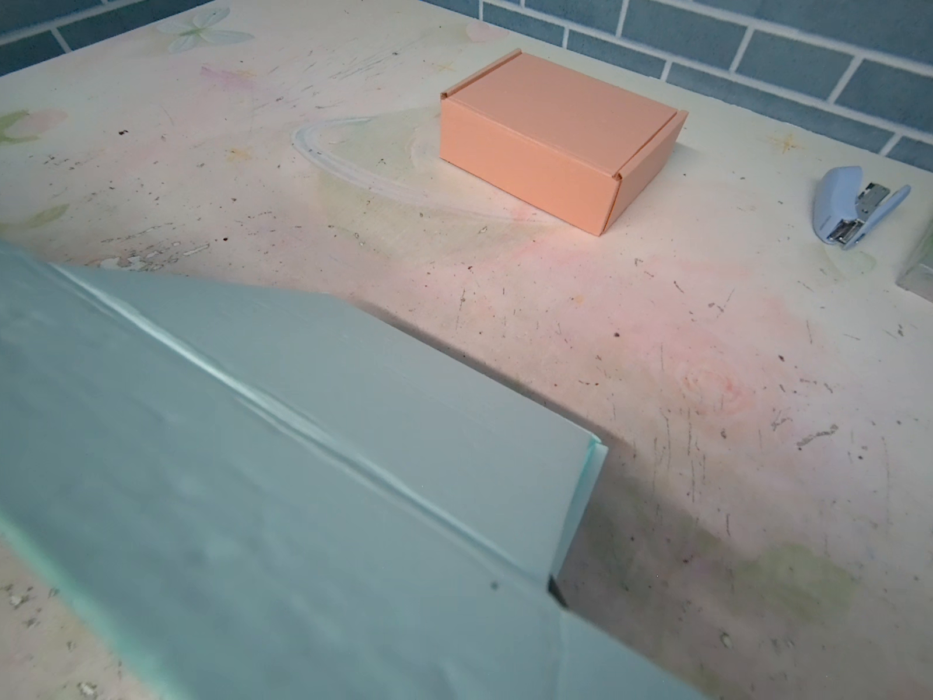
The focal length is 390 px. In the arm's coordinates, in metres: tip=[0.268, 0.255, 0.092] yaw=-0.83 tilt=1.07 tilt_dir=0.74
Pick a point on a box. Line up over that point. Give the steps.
Box: pixel (548, 132)
Spot straight below the gripper: (483, 619)
Gap right in the picture ≈ 0.048 m
Gap up in the picture ≈ 0.268 m
Picture right, in the arm's axes = (cos(yaw), sin(yaw)) = (cos(-0.83), sin(-0.83)) = (0.675, -0.738)
Picture up, in the arm's axes = (-sin(yaw), cos(yaw)) = (0.738, 0.675)
Move = gap right × picture right + gap up × picture up = 0.048 × (0.675, -0.738) + 0.268 × (0.738, 0.675) = (0.230, 0.145) m
Goal = tip + move = (0.268, 0.255) + (0.230, 0.145) = (0.498, 0.400) m
Distance to move = √(0.230² + 0.145²) = 0.272 m
Lined up before the move (within 0.02 m)? 0.272 ≥ 0.02, so no
